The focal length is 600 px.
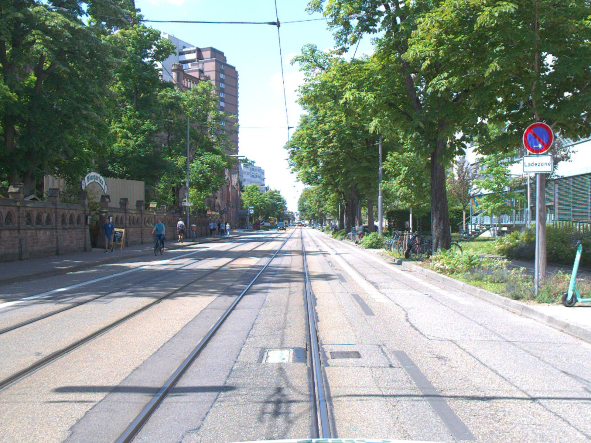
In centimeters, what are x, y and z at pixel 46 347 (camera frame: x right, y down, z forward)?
(-310, 150, 753)

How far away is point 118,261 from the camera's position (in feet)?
89.1

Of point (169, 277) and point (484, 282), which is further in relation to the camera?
point (169, 277)

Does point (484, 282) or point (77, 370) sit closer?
point (77, 370)

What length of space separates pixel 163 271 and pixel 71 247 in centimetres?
1034

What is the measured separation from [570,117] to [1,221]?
19377 mm

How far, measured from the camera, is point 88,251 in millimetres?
30409

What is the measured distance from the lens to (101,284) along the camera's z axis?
16.0 meters

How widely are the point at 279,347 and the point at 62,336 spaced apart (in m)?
3.20

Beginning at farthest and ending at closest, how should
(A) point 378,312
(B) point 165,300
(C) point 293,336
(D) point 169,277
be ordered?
1. (D) point 169,277
2. (B) point 165,300
3. (A) point 378,312
4. (C) point 293,336

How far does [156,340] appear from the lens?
791cm

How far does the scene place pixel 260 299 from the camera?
482 inches

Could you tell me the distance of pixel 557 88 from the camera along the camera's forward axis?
504 inches

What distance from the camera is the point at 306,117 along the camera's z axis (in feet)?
141

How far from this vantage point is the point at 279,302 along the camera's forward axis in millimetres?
11857

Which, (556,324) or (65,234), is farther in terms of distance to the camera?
(65,234)

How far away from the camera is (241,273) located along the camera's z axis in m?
18.9

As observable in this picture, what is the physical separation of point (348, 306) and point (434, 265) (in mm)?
7820

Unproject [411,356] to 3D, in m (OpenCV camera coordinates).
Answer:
(1.38, 1.53, 7.05)

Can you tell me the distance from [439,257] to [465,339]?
10700mm

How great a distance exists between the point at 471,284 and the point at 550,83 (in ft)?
17.8

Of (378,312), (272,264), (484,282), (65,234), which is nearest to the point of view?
(378,312)

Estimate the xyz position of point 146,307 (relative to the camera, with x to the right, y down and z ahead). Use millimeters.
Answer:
(-2800, 1548, 11307)
